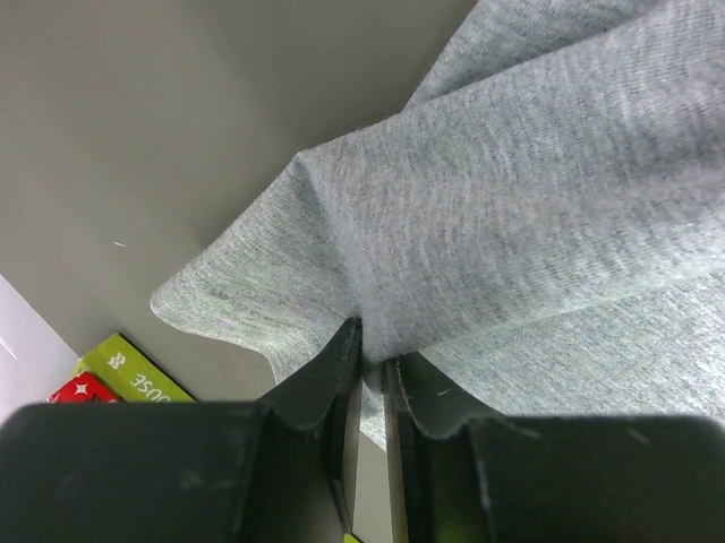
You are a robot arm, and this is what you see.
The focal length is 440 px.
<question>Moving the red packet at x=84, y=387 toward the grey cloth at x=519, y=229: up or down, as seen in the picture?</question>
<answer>Up.</answer>
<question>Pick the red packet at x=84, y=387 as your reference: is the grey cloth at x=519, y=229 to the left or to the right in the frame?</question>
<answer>Right.</answer>
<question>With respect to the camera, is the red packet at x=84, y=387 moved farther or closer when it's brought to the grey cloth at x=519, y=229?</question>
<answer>Closer.</answer>
